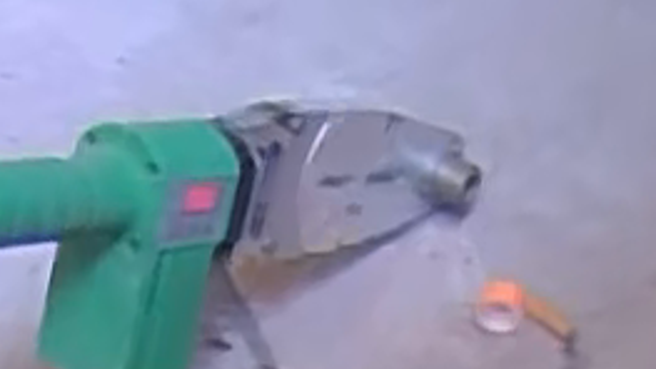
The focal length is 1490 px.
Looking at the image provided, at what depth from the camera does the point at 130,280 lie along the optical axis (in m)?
0.646

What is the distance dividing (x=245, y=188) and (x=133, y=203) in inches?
3.11

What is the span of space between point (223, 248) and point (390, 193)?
148 millimetres

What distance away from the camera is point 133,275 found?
64.4 centimetres

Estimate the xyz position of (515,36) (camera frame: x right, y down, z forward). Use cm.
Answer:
(12.0, -9.5, 95.5)

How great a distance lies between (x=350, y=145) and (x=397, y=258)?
0.330 feet

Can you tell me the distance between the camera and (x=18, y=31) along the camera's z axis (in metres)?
1.032

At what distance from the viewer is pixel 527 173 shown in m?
0.896

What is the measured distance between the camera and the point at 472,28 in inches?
38.07

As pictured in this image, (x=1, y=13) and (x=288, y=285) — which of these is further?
(x=1, y=13)

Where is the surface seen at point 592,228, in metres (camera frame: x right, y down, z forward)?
(0.146, 0.024, 0.816)

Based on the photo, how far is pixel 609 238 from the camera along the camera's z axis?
80.9 cm

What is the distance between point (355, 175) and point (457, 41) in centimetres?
22.7

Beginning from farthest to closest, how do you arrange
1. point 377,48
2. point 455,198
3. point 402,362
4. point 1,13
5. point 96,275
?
point 1,13 → point 377,48 → point 455,198 → point 402,362 → point 96,275

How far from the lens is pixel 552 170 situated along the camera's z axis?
902 millimetres

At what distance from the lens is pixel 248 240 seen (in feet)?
2.318

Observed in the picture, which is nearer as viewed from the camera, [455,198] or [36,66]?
[455,198]

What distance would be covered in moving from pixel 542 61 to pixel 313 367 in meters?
0.293

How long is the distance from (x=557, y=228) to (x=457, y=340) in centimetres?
10.5

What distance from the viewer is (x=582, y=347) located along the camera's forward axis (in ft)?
2.467

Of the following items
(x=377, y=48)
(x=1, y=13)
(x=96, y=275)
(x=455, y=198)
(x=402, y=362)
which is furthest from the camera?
(x=1, y=13)

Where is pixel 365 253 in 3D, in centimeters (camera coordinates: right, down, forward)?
(2.1, 3.8, 81.8)

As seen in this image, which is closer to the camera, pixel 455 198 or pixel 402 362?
pixel 402 362
